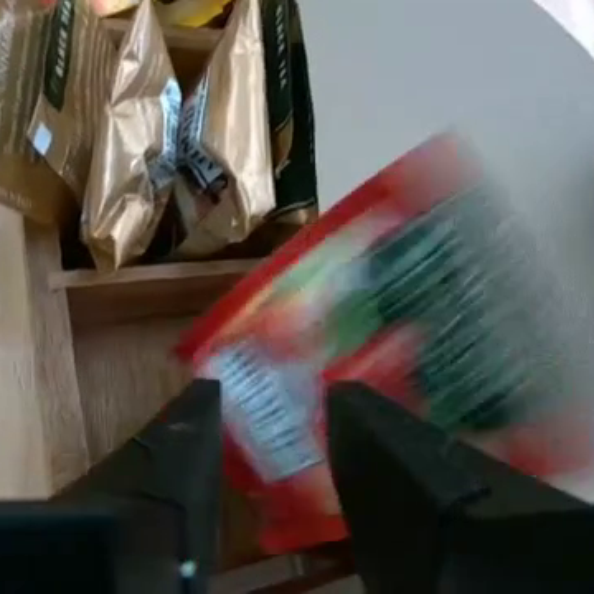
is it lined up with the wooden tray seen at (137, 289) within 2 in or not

Yes.

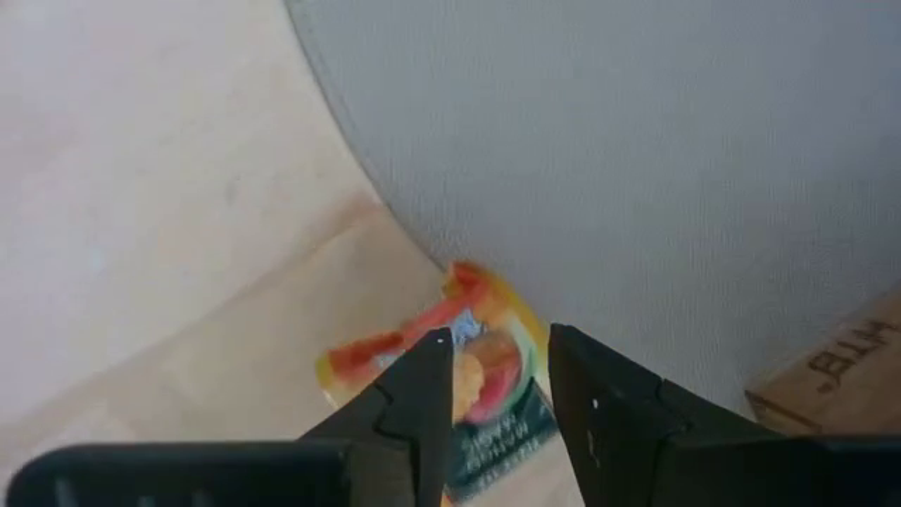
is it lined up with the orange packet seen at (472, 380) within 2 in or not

Yes.

